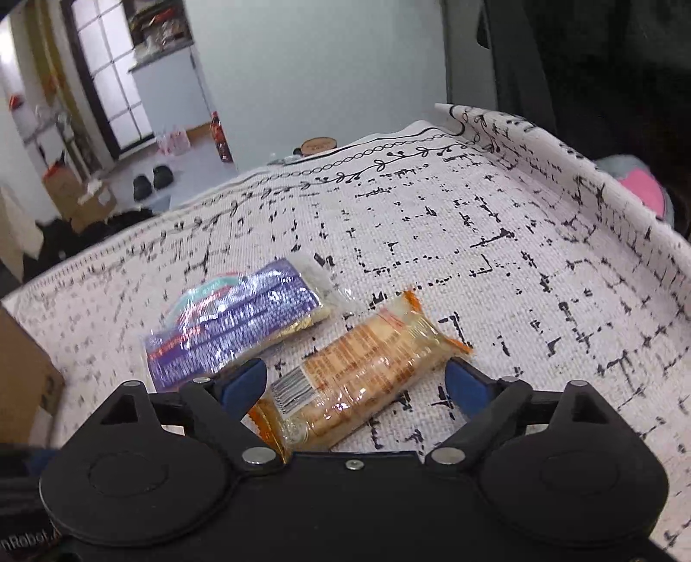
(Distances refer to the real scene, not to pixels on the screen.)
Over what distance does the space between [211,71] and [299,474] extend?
128.9cm

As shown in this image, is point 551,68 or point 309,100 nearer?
point 551,68

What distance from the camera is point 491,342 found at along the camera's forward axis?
0.489ft

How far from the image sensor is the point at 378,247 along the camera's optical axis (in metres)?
0.207

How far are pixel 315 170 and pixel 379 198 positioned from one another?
0.093 meters

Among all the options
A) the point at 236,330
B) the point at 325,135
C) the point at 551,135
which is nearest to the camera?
the point at 236,330

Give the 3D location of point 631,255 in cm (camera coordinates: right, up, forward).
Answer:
(17.6, 1.9, 14.8)

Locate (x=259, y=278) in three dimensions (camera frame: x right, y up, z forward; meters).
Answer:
(-0.054, 0.004, 0.179)

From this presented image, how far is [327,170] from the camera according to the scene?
297mm

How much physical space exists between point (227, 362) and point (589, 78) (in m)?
0.322

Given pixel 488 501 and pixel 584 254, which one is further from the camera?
pixel 584 254

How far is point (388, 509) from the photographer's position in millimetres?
44

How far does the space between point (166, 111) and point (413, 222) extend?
246.7cm

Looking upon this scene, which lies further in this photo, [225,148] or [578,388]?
[225,148]

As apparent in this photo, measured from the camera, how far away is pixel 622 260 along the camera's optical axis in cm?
15.4

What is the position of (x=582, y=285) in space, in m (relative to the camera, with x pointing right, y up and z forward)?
(0.133, 0.000, 0.155)

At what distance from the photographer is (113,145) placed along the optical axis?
7.170 ft

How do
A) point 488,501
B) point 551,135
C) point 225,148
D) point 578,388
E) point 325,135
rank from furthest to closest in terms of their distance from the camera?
point 225,148 → point 325,135 → point 551,135 → point 578,388 → point 488,501

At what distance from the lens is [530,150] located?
215 mm

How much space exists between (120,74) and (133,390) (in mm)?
3183

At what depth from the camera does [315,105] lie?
1094 millimetres

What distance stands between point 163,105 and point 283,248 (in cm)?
241.5

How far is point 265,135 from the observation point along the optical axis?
114.0 cm
